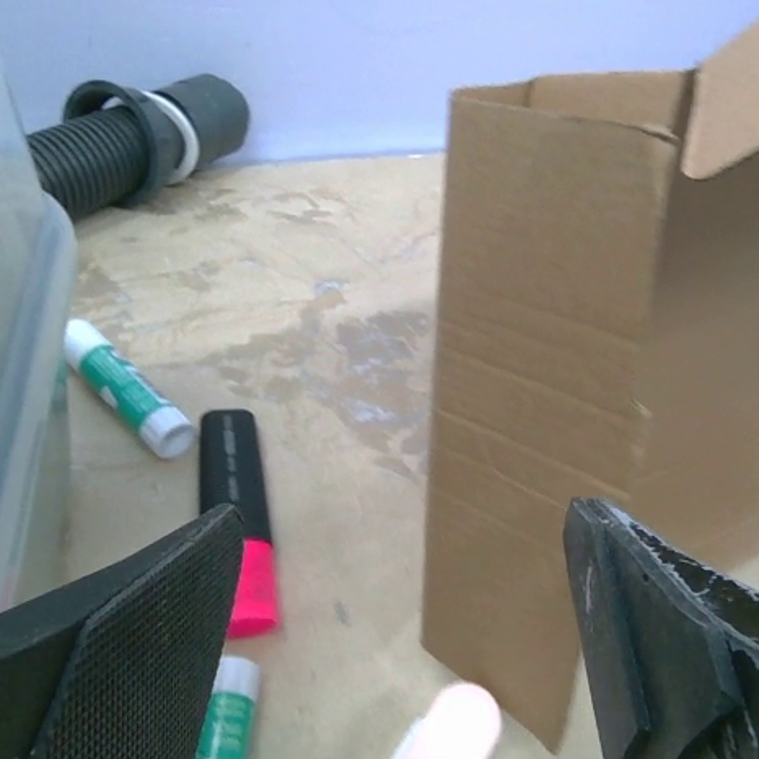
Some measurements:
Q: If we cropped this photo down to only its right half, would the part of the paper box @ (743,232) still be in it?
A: yes
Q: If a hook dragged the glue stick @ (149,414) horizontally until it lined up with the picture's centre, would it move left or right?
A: right
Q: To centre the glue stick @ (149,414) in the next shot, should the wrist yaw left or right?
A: left
